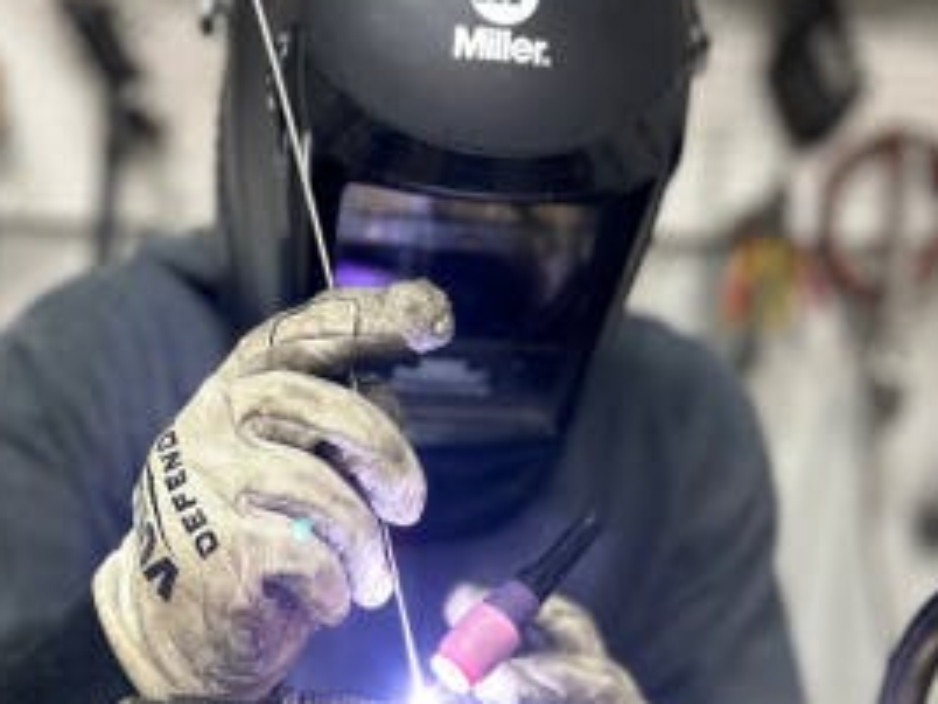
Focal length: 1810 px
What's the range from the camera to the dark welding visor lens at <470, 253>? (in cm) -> 89.1 cm
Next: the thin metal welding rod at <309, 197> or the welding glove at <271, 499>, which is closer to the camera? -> The welding glove
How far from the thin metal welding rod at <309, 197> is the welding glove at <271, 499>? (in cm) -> 17.7 cm
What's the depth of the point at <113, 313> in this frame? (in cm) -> 103.9 cm
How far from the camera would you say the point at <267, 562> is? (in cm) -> 70.1 cm
